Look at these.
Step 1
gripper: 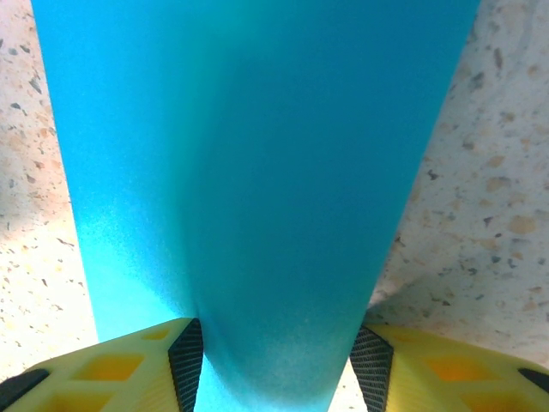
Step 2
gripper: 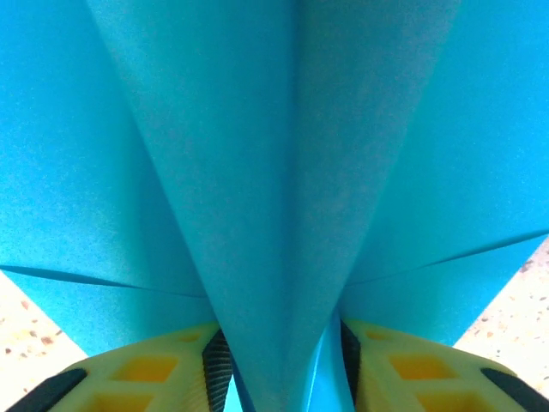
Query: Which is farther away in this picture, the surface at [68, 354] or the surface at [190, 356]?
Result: Probably the surface at [68, 354].
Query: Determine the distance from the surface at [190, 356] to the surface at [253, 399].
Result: About 3.2cm.
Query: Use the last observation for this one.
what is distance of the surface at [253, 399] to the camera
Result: It's 8.9cm away.
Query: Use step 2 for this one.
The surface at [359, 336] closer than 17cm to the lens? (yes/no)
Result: Yes.
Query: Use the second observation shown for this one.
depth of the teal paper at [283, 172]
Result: Depth: 6.1cm.
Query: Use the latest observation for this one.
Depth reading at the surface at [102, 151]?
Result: Roughly 7.1cm from the viewpoint.
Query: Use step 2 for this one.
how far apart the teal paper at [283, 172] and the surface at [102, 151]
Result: Around 4.0cm, point to point.
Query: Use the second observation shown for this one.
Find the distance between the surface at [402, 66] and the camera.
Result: I'd estimate 6.0cm.
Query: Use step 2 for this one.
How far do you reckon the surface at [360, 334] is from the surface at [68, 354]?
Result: approx 8.0cm
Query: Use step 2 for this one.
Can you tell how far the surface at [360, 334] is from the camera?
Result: About 7.7cm from the camera.
